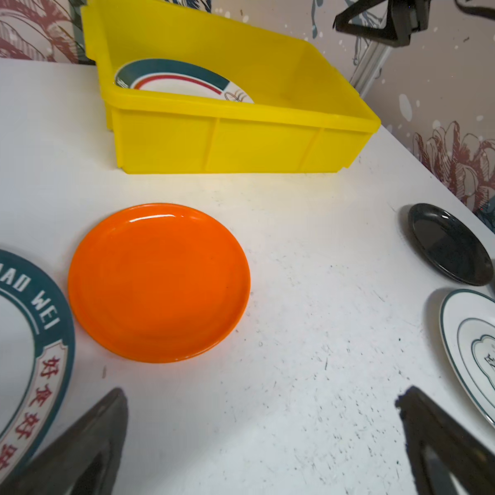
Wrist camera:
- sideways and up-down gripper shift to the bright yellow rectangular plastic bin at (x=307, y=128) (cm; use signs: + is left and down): (-6, -5)
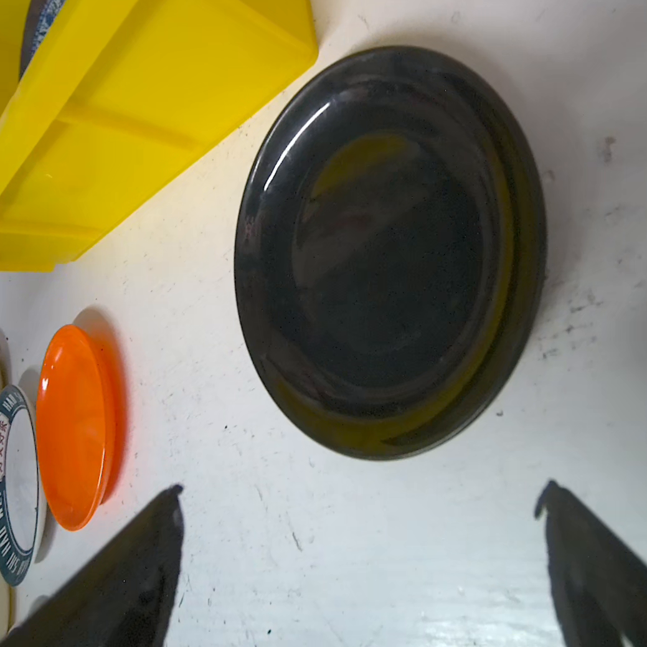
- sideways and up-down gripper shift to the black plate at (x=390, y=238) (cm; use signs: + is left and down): (-1, -2)
